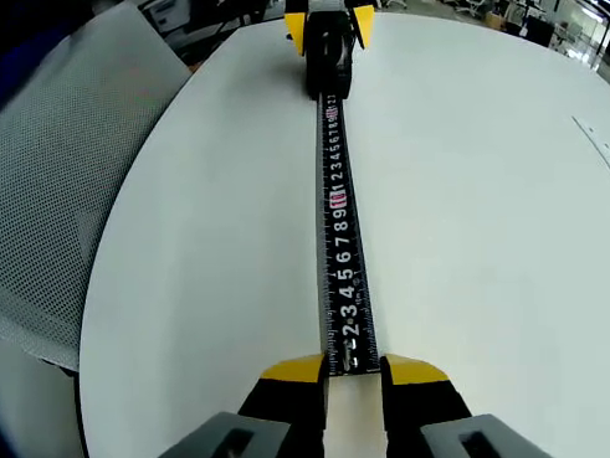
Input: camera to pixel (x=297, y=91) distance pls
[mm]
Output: ~262 mm
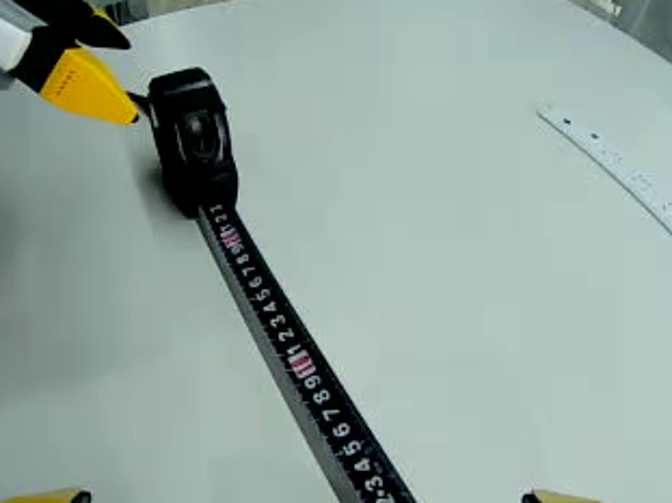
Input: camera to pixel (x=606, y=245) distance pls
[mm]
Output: ~319 mm
